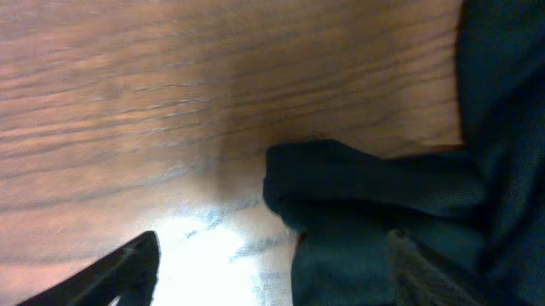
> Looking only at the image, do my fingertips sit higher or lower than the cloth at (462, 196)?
Lower.
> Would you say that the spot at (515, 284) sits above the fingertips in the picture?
No.
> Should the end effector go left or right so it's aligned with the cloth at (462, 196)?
Right.
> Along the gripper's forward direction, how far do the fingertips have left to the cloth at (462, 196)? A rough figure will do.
4 cm.
